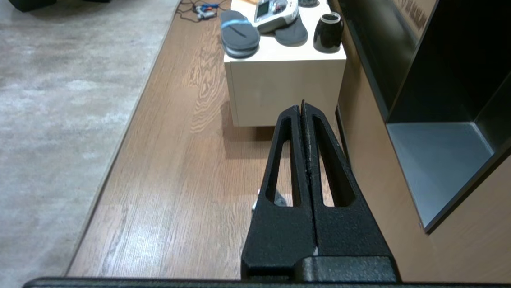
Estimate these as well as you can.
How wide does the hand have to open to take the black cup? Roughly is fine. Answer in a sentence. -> A gripper closing on the black cup needs an opening of about 82mm.
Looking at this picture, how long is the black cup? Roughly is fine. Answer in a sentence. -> Judging from the image, the black cup is about 119mm long.
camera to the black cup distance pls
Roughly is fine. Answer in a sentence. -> The image puts the black cup at a depth of 869mm.
